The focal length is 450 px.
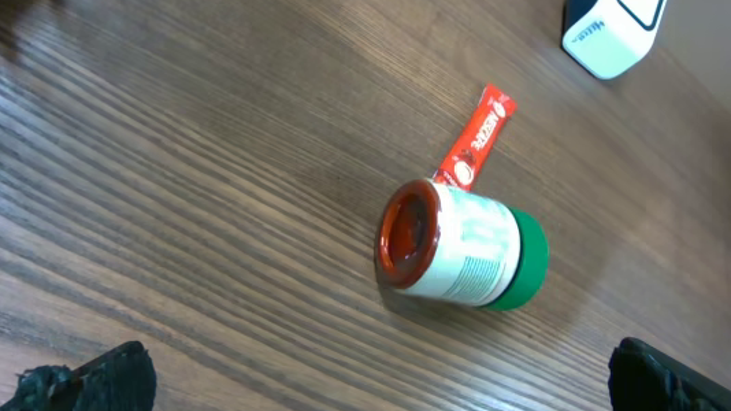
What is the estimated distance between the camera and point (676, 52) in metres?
0.660

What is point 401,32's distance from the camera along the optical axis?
355 millimetres

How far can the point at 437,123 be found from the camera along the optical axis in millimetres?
341

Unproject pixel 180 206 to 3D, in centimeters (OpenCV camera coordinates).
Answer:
(-9.3, 0.0, 22.7)

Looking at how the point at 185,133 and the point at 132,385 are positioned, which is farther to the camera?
the point at 185,133

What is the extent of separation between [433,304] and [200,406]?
14.7 centimetres

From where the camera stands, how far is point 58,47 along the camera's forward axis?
0.222 metres

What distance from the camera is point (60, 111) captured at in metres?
0.214

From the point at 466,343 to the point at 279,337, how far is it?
12.7 cm

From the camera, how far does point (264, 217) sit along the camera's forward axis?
24.8cm

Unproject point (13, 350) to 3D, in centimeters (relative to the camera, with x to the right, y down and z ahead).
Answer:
(-13.8, 5.7, 17.9)

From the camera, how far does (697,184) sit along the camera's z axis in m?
0.558

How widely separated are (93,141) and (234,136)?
0.222 feet

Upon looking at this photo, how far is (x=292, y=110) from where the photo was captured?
0.279 m

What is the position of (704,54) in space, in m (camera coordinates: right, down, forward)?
(0.516, -0.230, 0.647)

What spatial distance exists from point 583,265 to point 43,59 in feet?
1.314

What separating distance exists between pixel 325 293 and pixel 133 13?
18.6 cm

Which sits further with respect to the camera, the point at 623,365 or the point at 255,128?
the point at 255,128

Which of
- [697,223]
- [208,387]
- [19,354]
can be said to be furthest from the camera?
[697,223]

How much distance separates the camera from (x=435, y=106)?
0.347m

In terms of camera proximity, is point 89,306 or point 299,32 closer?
point 89,306

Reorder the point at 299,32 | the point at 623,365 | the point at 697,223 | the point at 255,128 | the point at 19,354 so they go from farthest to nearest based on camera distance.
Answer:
the point at 697,223
the point at 299,32
the point at 255,128
the point at 19,354
the point at 623,365

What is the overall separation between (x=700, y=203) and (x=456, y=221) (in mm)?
490
